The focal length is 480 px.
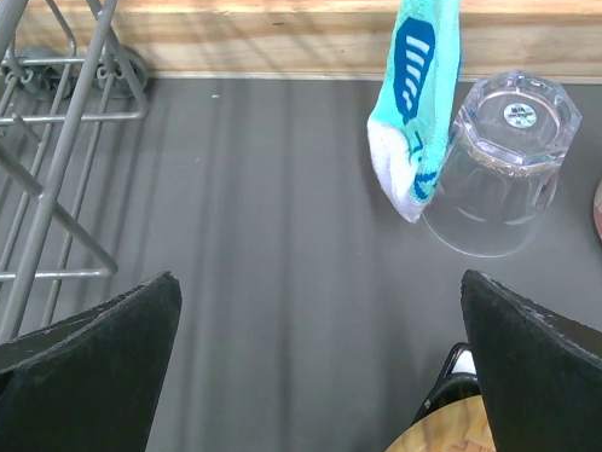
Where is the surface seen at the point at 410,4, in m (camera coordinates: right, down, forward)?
(0.047, -0.096, 0.199)

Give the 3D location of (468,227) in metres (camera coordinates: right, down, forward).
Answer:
(0.079, 0.001, 0.219)

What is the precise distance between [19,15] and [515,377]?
0.17 meters

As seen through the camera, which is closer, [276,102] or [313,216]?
[313,216]

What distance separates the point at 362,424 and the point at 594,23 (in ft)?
0.78

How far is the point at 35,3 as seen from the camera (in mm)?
264

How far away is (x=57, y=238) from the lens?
0.26 m

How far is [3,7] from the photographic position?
136 millimetres

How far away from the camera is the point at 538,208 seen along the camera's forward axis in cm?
20.6

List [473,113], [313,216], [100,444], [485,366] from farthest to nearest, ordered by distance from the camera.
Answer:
1. [313,216]
2. [473,113]
3. [485,366]
4. [100,444]

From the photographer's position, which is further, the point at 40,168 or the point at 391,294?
the point at 40,168

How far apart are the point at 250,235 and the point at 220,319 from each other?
4.6cm

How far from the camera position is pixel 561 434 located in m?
0.09

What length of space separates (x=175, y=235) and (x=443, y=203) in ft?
0.45

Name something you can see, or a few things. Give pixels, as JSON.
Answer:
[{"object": "inverted small clear glass", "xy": [502, 160]}]

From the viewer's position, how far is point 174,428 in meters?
0.21

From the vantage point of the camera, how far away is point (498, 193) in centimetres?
19.5

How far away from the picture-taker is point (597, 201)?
22.5cm
